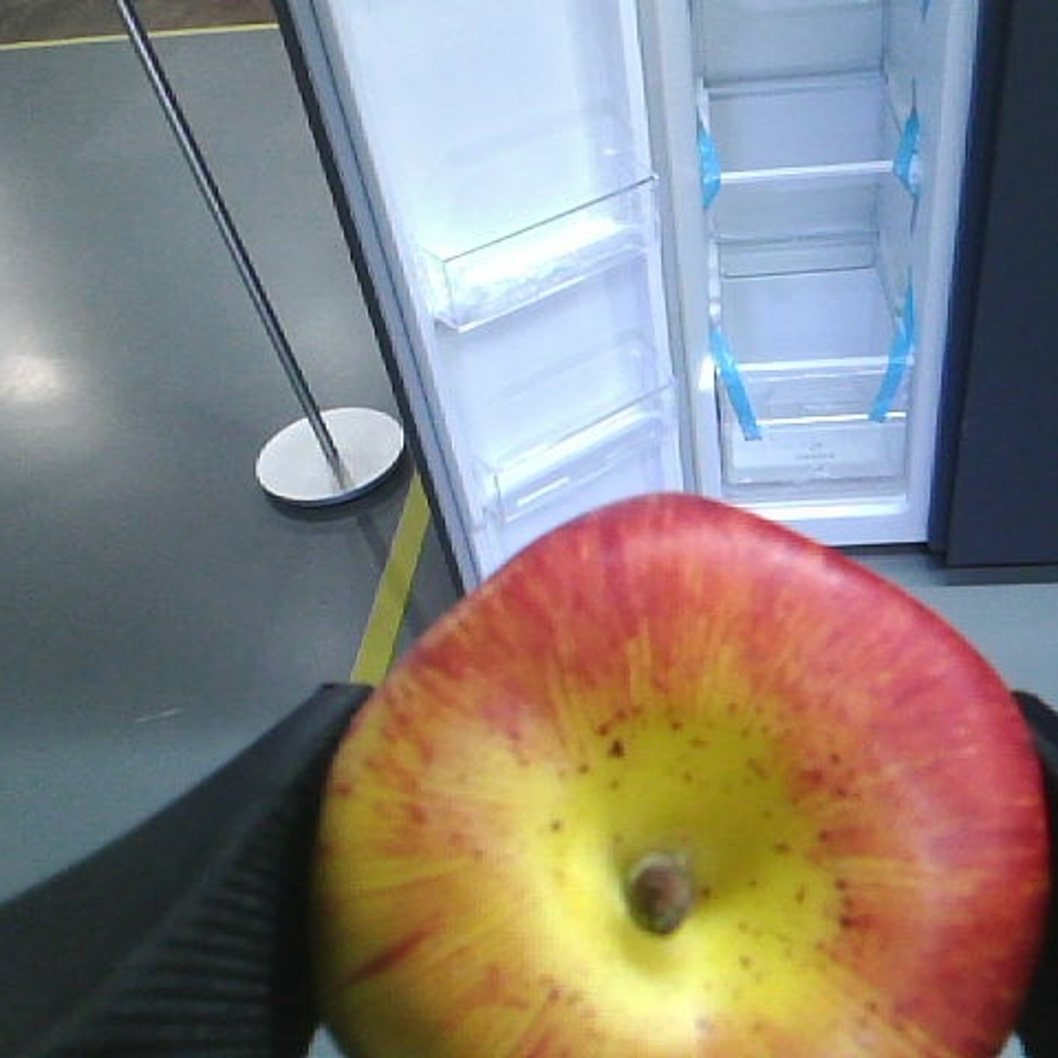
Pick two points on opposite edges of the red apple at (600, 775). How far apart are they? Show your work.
Actual span ≈ 6.2 cm
Endpoints: (331, 775), (1041, 775)
Span in pixels = 1041 − 331 = 710 px
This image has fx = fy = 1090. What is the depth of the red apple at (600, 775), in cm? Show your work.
Depth = focal length × actual span / span in pixels = 1090 × 6.2 / 710 = 9.5 cm
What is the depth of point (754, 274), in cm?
186.9
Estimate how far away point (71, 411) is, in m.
2.33
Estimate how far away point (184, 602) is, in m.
1.84
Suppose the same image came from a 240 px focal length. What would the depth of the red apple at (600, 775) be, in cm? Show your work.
Depth = focal length × actual span / span in pixels = 240 × 6.2 / 710 = 2.1 cm
